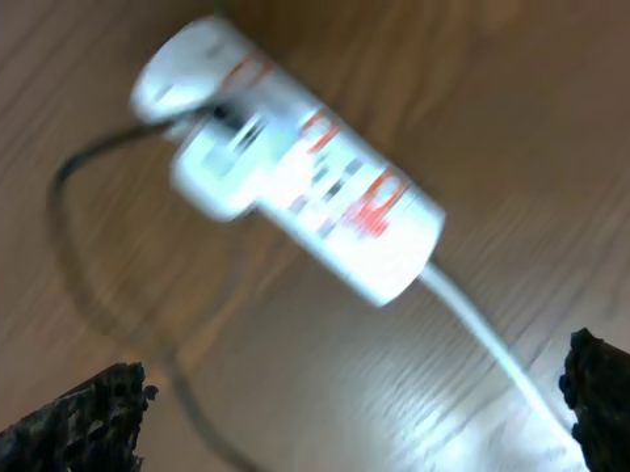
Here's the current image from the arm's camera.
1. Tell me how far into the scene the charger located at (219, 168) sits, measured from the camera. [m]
about 0.23 metres
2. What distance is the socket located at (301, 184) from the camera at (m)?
about 0.26 metres
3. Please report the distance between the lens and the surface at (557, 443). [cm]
about 28 centimetres
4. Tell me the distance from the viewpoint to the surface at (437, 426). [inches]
about 11 inches
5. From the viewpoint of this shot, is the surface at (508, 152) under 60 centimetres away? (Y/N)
Y
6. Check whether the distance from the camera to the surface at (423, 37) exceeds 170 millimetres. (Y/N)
Y
